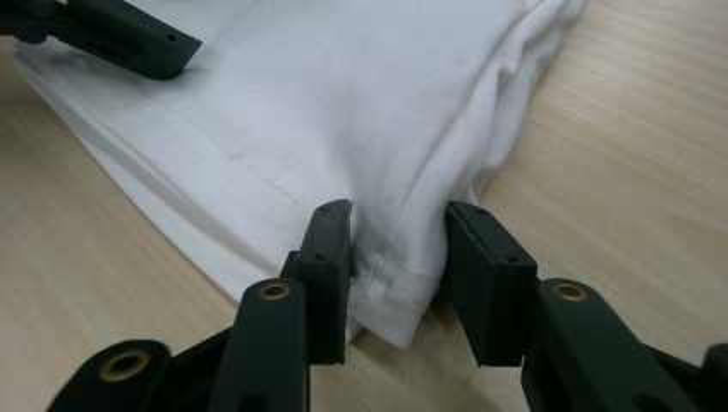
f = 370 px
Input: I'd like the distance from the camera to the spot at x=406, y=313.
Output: ~86 mm
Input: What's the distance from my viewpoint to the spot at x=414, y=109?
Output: ~96 mm
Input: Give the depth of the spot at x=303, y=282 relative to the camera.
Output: ~70 mm
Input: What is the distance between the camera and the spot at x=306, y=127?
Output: ~115 mm
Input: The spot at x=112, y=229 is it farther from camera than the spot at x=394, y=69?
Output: Yes
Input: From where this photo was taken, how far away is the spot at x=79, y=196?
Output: ~134 mm
